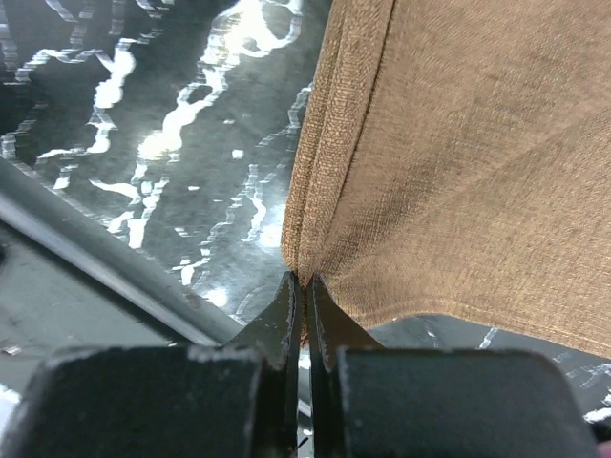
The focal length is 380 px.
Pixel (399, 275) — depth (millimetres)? Depth: 176mm.
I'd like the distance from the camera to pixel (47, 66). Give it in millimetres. Close to 168mm.
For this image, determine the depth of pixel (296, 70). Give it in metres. Roughly 0.16m from the viewpoint.
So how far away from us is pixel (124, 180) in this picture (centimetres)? It's about 19cm away.
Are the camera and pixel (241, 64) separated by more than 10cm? Yes.
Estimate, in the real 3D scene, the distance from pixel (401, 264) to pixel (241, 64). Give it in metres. It comes to 0.11m.
